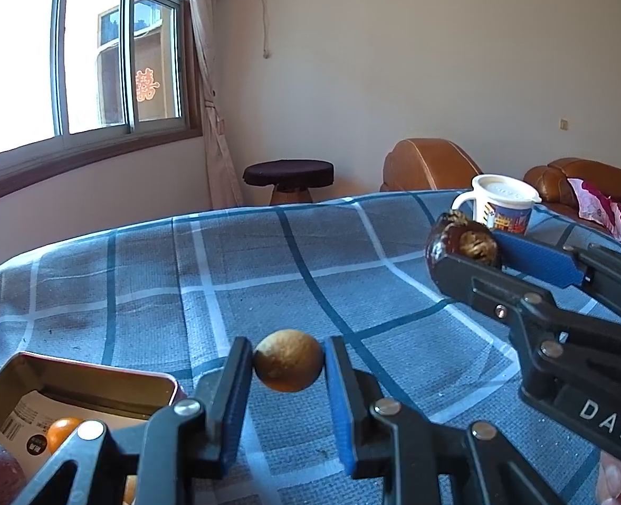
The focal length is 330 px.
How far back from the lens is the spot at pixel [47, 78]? 0.87 m from the camera.
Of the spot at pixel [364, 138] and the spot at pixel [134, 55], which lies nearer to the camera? The spot at pixel [134, 55] is nearer.
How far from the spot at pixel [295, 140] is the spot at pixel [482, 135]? Around 1.48 m, point to point.
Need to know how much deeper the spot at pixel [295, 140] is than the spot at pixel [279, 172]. The gap is 0.42 m.
